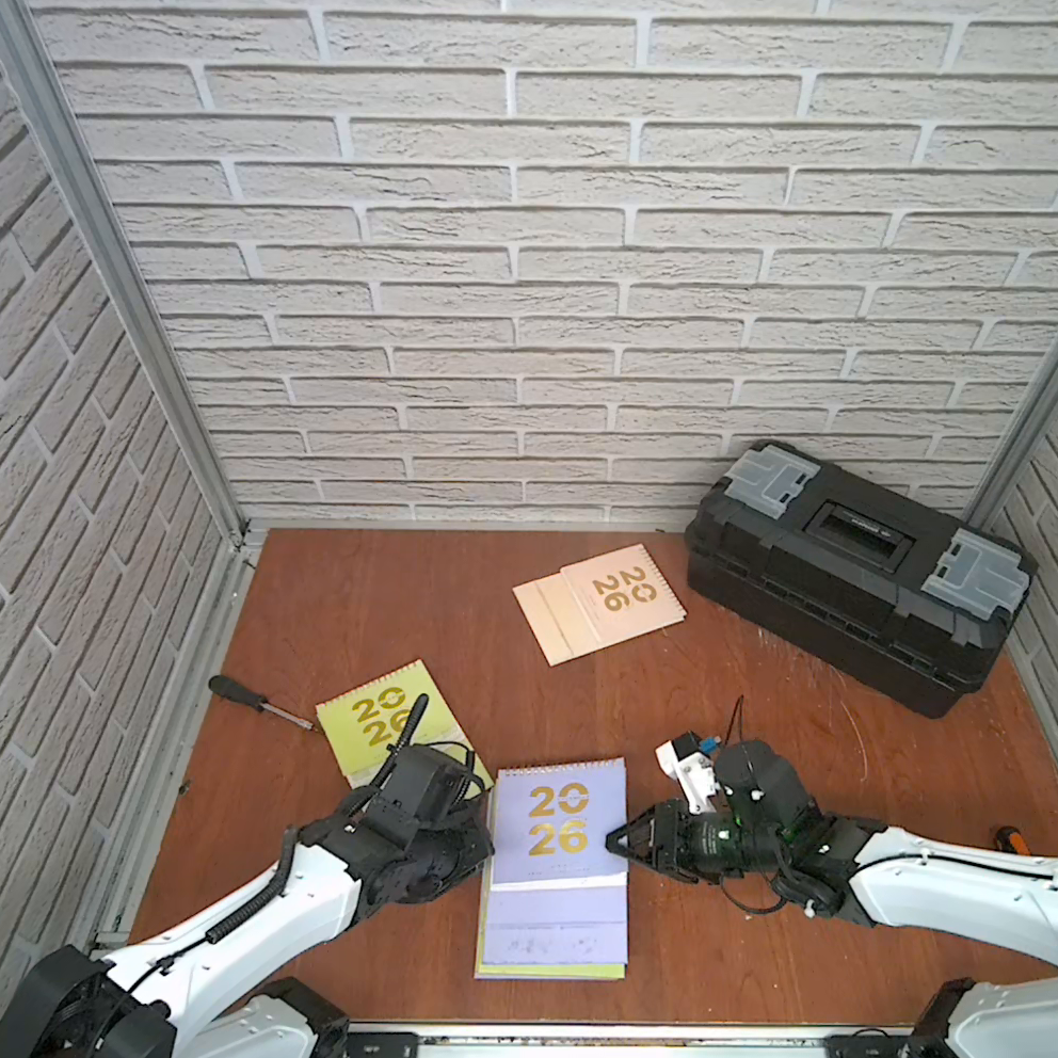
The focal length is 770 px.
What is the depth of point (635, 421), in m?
1.132
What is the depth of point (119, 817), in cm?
97.0
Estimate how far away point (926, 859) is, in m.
0.581
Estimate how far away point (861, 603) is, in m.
0.948
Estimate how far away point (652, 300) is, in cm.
98.3
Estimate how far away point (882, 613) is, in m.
0.937
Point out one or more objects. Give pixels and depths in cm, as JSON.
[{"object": "black plastic toolbox", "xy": [920, 608], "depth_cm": 92.2}, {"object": "black handled screwdriver", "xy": [245, 695], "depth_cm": 103.1}, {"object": "pink 2026 desk calendar", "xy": [571, 610], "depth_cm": 112.1}]
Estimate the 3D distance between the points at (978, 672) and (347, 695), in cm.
79.3
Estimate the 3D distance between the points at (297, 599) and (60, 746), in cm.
37.4
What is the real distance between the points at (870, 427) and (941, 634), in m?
0.371
